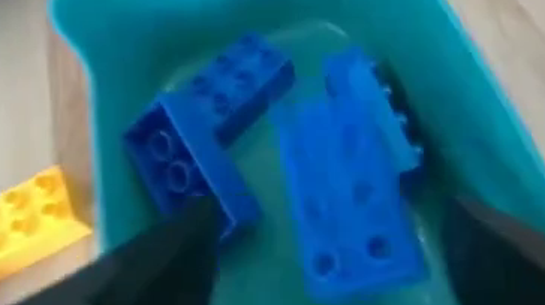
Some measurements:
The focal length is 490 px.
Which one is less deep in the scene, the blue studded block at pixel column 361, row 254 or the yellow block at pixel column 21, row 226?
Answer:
blue studded block
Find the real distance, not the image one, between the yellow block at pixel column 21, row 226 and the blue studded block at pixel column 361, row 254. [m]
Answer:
0.16
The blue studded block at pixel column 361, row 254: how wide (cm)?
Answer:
4
